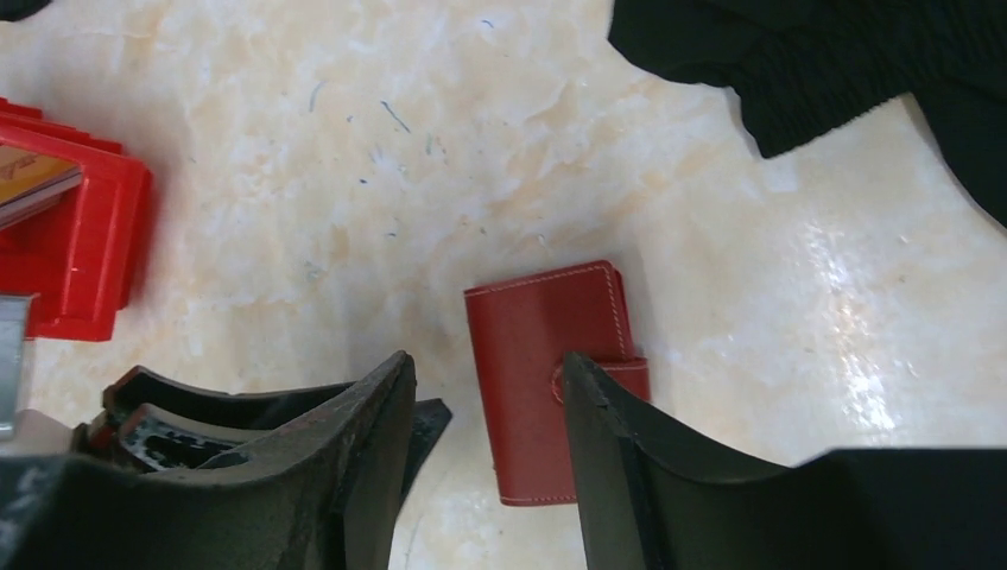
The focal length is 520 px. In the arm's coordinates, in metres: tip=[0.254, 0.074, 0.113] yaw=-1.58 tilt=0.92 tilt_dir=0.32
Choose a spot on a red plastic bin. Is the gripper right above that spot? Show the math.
Red plastic bin: at (71, 248)
Where the gripper would land: (566, 331)
Offset right in the image: about -0.298 m
Offset up in the image: about 0.039 m
Image right, in the arm's axes = (cos(yaw), sin(yaw)) = (cos(-1.58), sin(-1.58)) = (-0.009, -1.000)
Image up, in the arm's axes = (-sin(yaw), cos(yaw)) = (1.000, -0.009)
Move = offset right * image right + offset up * image up = -0.298 * (-0.009, -1.000) + 0.039 * (1.000, -0.009) = (0.042, 0.298) m
Target = tip + move = (0.254, 0.074) + (0.042, 0.298) = (0.296, 0.372) m
Distance to move = sqrt(0.042^2 + 0.298^2) = 0.301 m
Lined up (within 0.02 m)? 0.301 >= 0.02, so no
